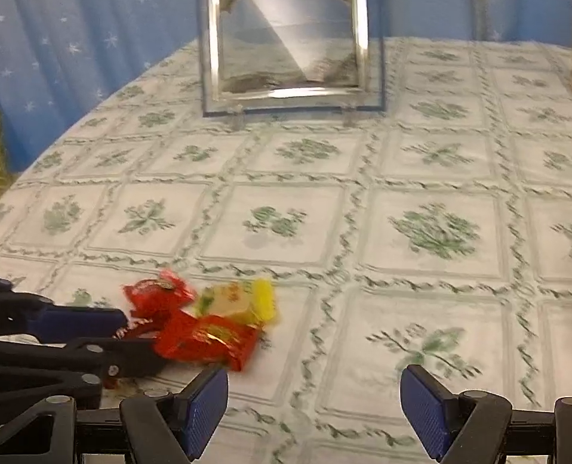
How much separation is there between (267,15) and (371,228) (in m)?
0.234

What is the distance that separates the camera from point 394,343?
200mm

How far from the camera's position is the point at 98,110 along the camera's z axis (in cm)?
54.8

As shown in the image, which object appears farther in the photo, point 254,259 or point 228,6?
point 228,6

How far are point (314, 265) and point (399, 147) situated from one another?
0.137 m

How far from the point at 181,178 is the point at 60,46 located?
66.5cm

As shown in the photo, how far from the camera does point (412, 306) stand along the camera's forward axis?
0.215 metres

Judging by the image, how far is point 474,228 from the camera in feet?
0.814

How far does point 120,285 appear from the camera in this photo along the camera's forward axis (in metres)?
0.270

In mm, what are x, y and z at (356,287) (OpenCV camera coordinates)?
(37, 29, 232)

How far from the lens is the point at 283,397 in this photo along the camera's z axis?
7.44 inches

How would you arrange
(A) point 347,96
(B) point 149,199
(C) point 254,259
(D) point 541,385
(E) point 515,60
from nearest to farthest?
(D) point 541,385 → (C) point 254,259 → (B) point 149,199 → (A) point 347,96 → (E) point 515,60

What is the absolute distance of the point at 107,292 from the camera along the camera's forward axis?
0.267 metres

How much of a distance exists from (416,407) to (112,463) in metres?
0.130

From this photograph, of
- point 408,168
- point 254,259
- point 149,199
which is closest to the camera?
point 254,259

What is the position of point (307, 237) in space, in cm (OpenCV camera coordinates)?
(1.3, 0.3, 27.0)

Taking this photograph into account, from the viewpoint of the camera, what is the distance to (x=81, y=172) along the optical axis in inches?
16.08

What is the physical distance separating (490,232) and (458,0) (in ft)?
1.521

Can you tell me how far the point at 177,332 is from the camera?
8.19 inches

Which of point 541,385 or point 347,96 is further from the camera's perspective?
point 347,96

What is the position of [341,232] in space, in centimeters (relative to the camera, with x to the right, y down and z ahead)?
(3.3, 0.0, 26.8)

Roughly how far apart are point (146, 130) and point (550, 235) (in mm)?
391
